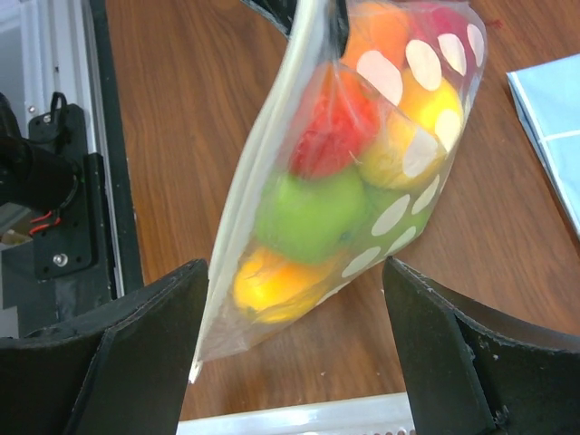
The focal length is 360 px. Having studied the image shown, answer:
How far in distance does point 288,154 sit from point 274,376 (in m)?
0.244

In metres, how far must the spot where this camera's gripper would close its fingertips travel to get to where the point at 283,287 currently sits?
0.053

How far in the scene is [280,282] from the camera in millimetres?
193

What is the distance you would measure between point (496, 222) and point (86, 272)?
402 mm

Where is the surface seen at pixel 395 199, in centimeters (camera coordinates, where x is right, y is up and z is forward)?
(5.3, 1.3, 19.2)

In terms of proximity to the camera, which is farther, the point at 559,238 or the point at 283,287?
the point at 559,238

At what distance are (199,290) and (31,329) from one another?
1.129 ft

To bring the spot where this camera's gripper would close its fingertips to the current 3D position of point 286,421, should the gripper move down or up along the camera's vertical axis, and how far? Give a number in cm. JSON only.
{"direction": "down", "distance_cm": 9.9}

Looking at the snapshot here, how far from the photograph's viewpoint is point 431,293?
0.101 m

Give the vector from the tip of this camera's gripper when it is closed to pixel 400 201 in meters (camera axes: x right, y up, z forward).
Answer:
(0.058, 0.030, 0.047)

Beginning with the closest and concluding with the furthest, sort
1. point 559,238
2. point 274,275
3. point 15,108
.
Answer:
point 274,275 → point 559,238 → point 15,108

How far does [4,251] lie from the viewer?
396 millimetres

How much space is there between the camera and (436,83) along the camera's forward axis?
0.196 meters

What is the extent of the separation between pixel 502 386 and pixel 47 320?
0.431 meters

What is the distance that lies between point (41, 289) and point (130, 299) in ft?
1.193

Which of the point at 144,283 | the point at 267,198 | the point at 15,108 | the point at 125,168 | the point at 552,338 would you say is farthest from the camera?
the point at 15,108

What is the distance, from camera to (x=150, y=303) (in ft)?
0.311

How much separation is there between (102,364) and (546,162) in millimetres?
349

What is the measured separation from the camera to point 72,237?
375mm

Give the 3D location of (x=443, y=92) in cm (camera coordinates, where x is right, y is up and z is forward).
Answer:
(8.2, 7.3, 19.9)

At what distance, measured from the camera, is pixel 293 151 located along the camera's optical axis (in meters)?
0.133

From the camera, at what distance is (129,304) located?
94mm

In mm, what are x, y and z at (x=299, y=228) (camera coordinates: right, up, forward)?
(1, -3, 163)

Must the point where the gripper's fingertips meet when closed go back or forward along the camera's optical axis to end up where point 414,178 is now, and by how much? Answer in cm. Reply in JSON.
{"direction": "forward", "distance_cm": 3.9}

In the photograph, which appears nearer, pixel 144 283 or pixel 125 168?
pixel 144 283

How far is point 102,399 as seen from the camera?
0.069 m

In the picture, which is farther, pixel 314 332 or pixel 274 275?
pixel 314 332
